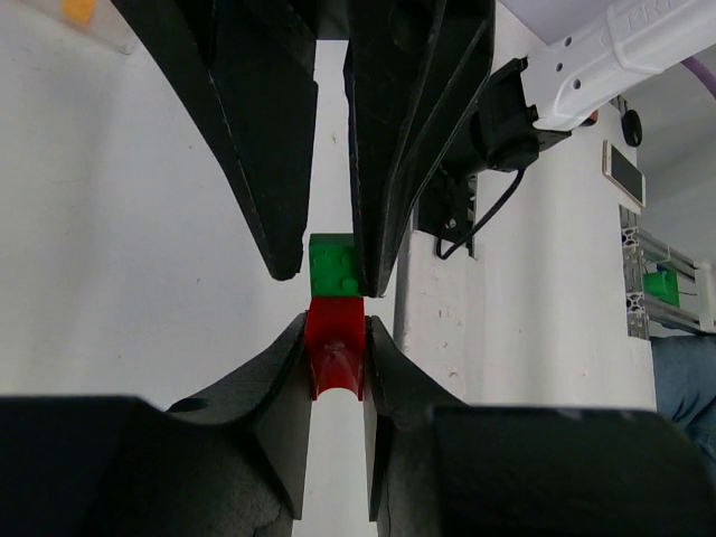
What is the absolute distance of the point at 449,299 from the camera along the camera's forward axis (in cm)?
48.4

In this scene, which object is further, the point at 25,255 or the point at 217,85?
the point at 25,255

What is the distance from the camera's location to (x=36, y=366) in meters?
0.265

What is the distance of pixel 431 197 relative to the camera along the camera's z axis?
18.83 inches

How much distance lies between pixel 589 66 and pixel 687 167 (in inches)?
47.10

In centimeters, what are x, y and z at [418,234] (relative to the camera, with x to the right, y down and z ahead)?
(6.7, -3.9, 46.8)

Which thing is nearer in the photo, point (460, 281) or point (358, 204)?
point (358, 204)

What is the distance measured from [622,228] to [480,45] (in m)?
0.804

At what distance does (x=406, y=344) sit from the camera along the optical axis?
0.437 metres

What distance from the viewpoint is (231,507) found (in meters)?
0.041

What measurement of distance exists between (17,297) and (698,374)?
102.0 centimetres

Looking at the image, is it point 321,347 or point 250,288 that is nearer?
point 321,347

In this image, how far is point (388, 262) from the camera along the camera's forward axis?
120 mm

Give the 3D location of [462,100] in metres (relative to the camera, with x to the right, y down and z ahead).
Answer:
(0.030, -0.049, 0.124)

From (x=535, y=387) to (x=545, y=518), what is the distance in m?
0.599

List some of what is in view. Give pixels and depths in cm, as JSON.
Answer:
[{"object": "green brick", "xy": [333, 264], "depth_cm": 12.4}, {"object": "red brick", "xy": [336, 356], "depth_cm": 10.4}]

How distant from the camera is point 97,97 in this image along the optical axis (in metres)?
0.308

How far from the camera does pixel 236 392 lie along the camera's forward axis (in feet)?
0.268
